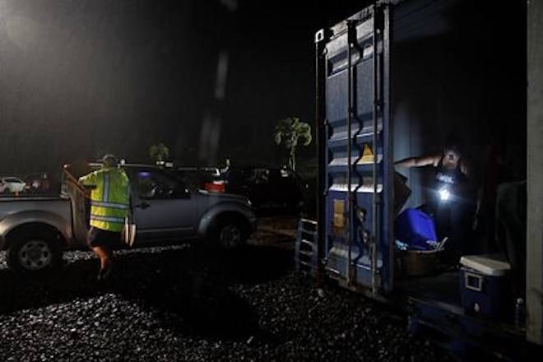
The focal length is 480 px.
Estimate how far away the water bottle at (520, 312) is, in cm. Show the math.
Edge pixels: (520, 297), (519, 327)
Physical span ≈ 19.4 cm
Span in the image = √((520 - 519)² + (327 - 297)²) = 30 px
Depth = focal length · physical span / span in the image = 480 · 19.4 / 30 = 310.4 cm
